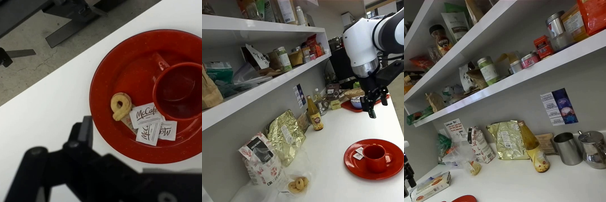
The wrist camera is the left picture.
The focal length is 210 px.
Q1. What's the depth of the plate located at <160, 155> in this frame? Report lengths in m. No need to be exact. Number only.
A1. 0.44

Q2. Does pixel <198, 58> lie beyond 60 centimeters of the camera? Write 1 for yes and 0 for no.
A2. 0

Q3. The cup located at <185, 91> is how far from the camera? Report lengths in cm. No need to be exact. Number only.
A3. 40

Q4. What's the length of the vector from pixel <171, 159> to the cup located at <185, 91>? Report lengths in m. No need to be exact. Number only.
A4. 0.15

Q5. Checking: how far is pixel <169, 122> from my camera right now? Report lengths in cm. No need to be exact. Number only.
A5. 42

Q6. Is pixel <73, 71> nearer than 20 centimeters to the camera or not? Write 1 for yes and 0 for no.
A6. 0

